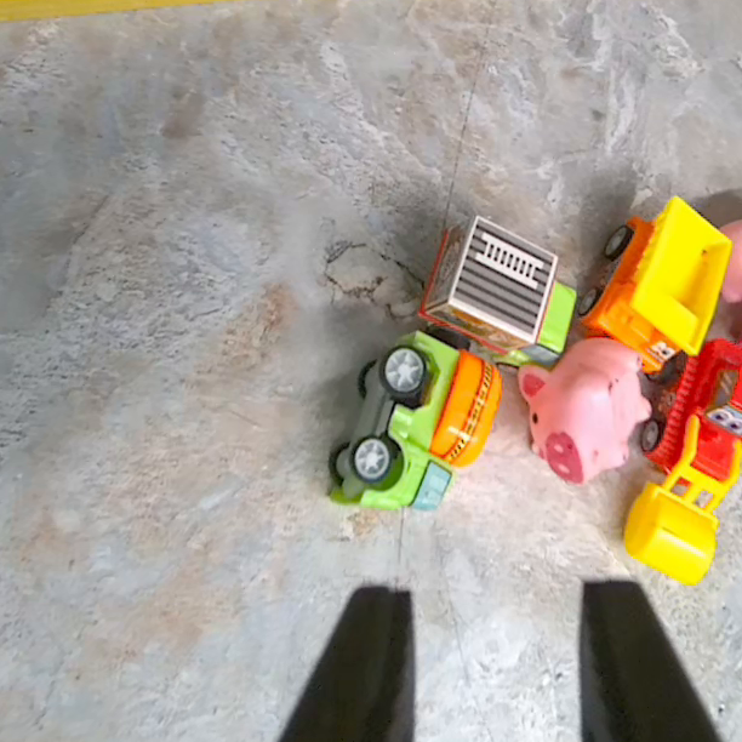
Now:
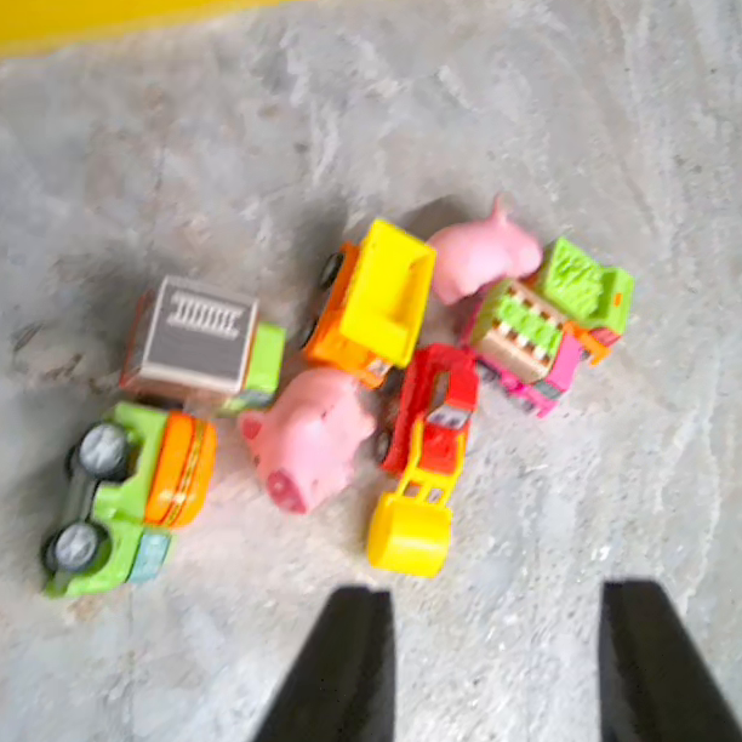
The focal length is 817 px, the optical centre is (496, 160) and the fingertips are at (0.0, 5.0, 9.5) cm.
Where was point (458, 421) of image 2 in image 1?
[739, 427]
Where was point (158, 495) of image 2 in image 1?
[445, 428]
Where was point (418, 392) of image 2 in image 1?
[698, 386]
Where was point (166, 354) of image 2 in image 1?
[471, 291]
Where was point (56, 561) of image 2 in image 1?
[349, 469]
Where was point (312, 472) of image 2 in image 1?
[593, 442]
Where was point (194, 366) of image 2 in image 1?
[495, 308]
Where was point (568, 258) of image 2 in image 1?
out of view
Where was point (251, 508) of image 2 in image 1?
[518, 466]
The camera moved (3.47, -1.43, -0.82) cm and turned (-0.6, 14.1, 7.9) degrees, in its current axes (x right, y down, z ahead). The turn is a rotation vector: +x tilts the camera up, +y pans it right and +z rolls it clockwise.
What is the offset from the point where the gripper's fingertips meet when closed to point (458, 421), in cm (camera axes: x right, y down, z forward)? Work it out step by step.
Same point in image 1: (739, 427)
Lens distortion: small
Corrected for the turn = (739, 427) rotated by (0.6, -14.1, -7.9) degrees = (563, 385)
Parallax in x = 563 − 458 = 105 px
Pixels from centre = 563 − 496 = 67 px
Depth = (focal length × move right − pixels from centre × move ahead) / parallax = (817 × 3.47 − 67 × (-0.82)) / 105 = (2834.99 − (-54.94)) / 105 = 2889.93 / 105 = 27.5 cm
Right of the camera ≈ -1.3 cm
Down from the camera ≈ 8.2 cm
From the fingertips = (right, down, depth) − fingertips = (-1.3, 8.2, 27.5) − (0.0, 5.0, 9.5) = (-1.3, 3.2, 18.0) cm
If I closed now, would that point be between the fingertips? no
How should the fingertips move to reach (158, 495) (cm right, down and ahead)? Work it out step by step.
Same point in image 1: (445, 428)
Lens distortion: small
Corrected for the turn = (445, 428) rotated by (0.6, -14.1, -7.9) degrees = (276, 448)
Parallax in x = 276 − 158 = 118 px
Pixels from centre = 276 − 496 = -220 px
Depth = (focal length × move right − pixels from centre × move ahead) / parallax = (817 × 3.47 − (-220) × (-0.82)) / 118 = (2834.99 − 180.4) / 118 = 2654.59 / 118 = 22.5 cm
Right of the camera ≈ -9.3 cm
Down from the camera ≈ 8.6 cm
From the fingertips = (right, down, depth) − fingertips = (-9.3, 8.6, 22.5) − (0.0, 5.0, 9.5) = (-9.3, 3.6, 13.0) cm
If I closed now, would that point be between the fingertips? no
